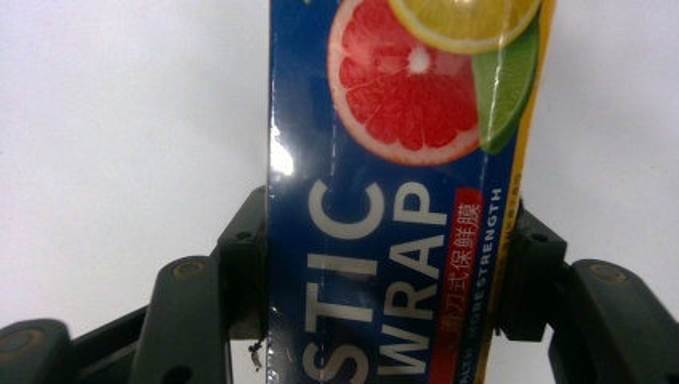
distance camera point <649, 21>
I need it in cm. I'd estimate 11.0 centimeters.
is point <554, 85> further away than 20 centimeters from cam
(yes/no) No.
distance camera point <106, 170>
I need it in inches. Estimated at 4.7 inches.
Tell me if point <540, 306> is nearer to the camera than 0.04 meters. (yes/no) No.
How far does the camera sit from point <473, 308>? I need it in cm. Looks like 6.1 centimeters.
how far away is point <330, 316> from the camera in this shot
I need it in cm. About 6.3 centimeters.
